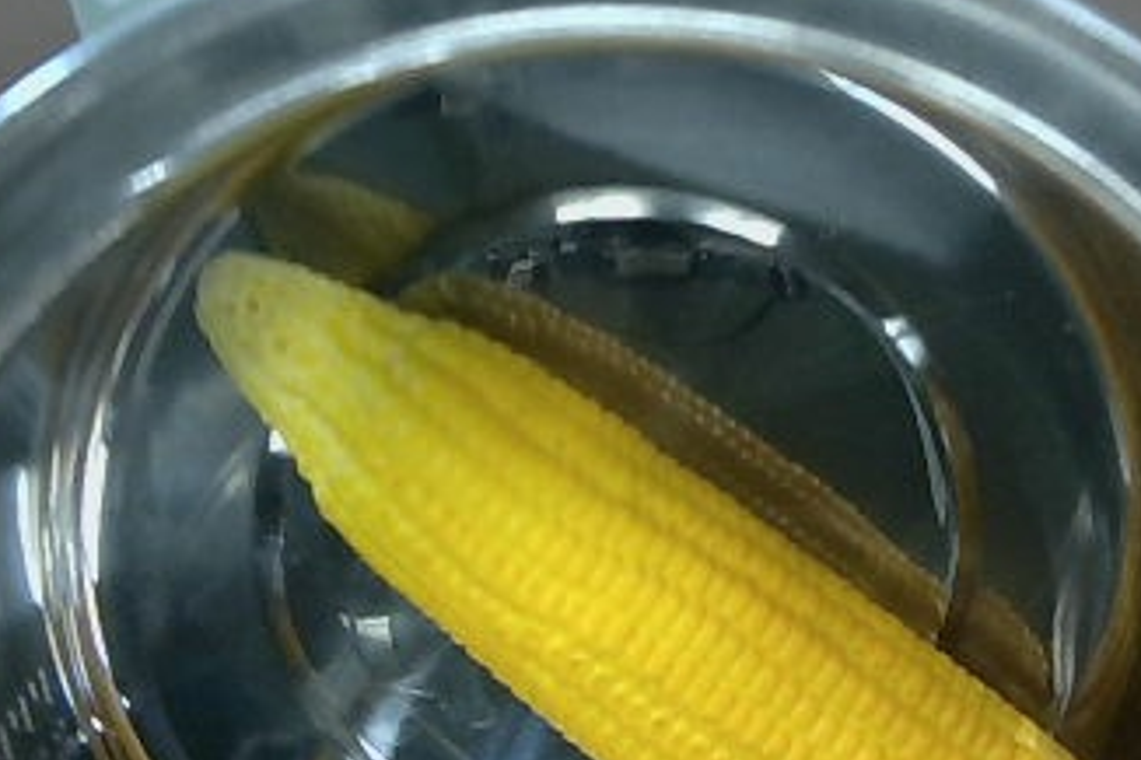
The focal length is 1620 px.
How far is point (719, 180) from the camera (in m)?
0.29
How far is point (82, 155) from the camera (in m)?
0.19
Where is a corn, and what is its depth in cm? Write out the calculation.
Location: (698, 653)
Edges: (558, 727), (730, 502)
Size in pixels = √((730 - 558)² + (727 - 502)²) = 283 px
Real size ≈ 4.4 cm
Depth = focal length × real size / size in pixels = 1620 × 4.4 / 283 = 25.2 cm
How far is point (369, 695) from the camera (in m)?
0.31
